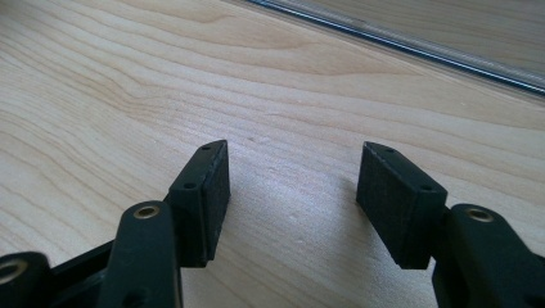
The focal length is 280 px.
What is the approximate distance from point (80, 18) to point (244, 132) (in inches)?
5.00

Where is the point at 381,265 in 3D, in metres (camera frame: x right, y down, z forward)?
(0.037, 0.038, 0.095)

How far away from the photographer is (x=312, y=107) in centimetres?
12.9

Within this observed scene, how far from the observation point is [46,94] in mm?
132

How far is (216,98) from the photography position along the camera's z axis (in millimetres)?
131

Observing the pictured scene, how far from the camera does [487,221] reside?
2.42 inches

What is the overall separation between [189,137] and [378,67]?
0.099m

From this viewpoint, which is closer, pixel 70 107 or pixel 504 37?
pixel 70 107

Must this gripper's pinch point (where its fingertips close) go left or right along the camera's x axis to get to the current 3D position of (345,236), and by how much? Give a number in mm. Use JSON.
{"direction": "right", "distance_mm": 17}

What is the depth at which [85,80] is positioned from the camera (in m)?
0.136

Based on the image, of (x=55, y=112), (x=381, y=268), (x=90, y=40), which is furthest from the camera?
(x=90, y=40)

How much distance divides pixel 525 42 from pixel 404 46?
66 millimetres

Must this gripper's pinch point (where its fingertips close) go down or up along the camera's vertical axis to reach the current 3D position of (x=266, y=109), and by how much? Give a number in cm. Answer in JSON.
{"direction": "up", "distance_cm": 2.7}

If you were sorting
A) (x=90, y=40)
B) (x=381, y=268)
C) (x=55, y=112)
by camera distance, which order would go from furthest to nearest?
1. (x=90, y=40)
2. (x=55, y=112)
3. (x=381, y=268)

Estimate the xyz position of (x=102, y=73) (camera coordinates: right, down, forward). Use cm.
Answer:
(-8.5, -4.0, 13.9)

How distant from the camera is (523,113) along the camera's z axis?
0.128 m

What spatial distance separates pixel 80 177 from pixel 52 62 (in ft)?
0.246

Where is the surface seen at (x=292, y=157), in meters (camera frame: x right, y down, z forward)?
(0.008, 0.001, 0.116)

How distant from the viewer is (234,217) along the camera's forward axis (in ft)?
0.337

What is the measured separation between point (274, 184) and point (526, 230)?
9.4 centimetres

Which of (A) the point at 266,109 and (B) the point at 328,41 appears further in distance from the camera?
(B) the point at 328,41

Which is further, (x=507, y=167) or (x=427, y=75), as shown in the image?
(x=427, y=75)

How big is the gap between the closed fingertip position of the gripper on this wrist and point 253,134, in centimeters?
2.4

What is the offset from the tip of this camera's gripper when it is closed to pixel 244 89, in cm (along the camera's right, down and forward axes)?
(-2.2, -3.8, 2.2)

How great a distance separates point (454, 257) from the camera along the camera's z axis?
61 millimetres

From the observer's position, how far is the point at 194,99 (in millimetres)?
131

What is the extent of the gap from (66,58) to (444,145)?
0.188 meters
